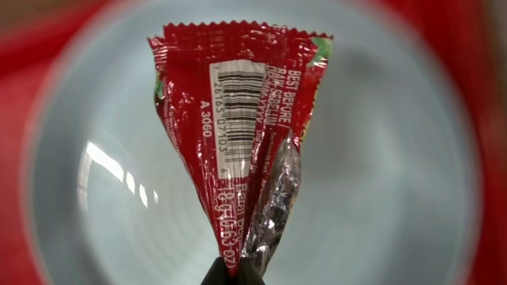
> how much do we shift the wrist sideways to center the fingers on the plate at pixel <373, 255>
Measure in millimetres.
64 mm right
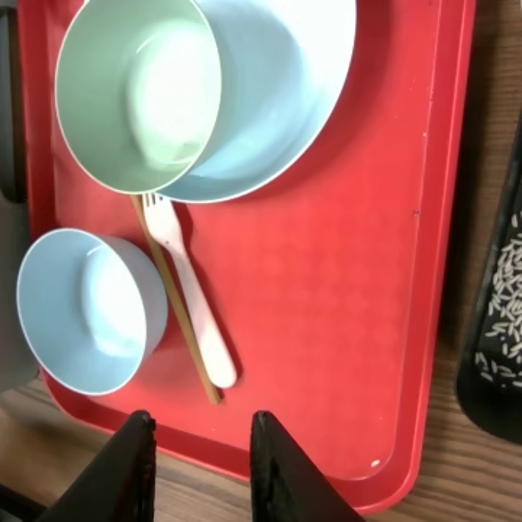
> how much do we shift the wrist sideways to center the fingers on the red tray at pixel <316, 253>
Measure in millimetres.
69 mm right
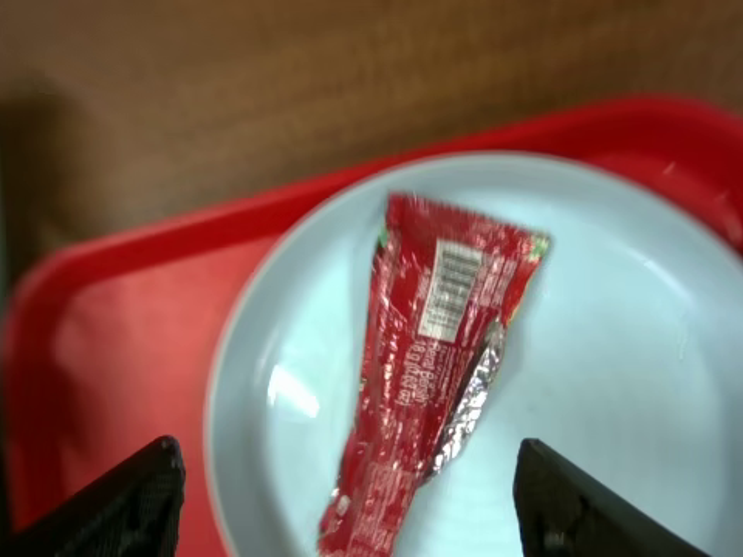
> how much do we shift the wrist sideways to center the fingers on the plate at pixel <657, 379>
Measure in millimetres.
96 mm right
